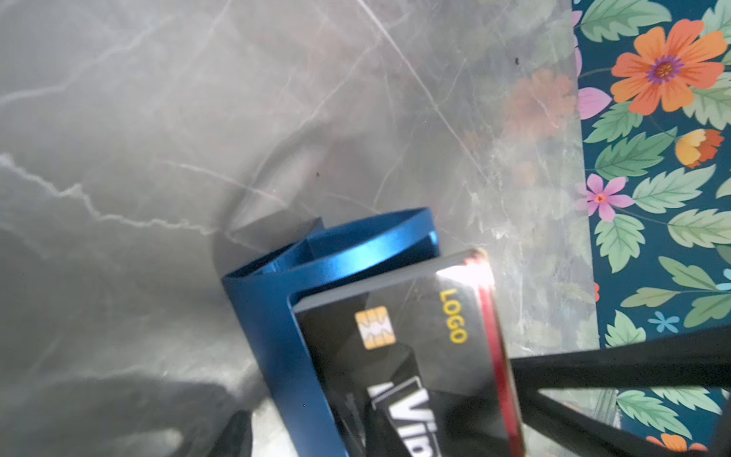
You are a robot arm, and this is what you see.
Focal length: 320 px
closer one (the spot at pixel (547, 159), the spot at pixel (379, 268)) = the spot at pixel (379, 268)
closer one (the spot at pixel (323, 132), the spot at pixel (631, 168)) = the spot at pixel (323, 132)
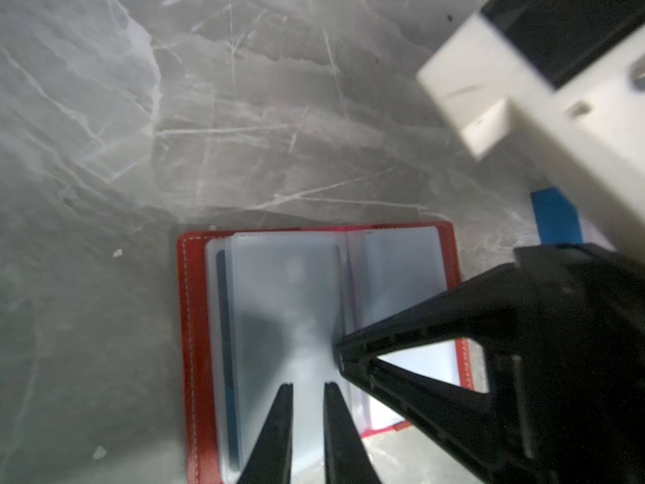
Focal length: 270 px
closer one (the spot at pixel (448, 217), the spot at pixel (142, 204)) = the spot at pixel (142, 204)
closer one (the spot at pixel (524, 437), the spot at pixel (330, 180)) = the spot at pixel (524, 437)
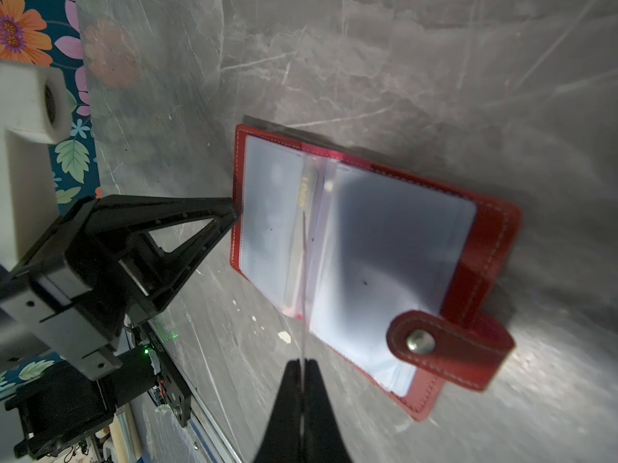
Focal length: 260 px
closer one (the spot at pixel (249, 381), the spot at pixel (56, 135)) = the spot at pixel (56, 135)
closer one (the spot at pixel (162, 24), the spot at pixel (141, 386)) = the spot at pixel (162, 24)
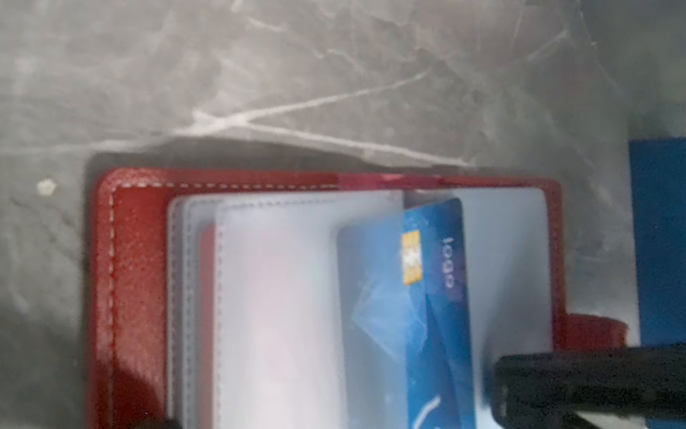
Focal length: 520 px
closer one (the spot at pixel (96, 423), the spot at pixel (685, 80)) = the spot at pixel (96, 423)
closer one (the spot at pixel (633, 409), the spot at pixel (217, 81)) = the spot at pixel (217, 81)
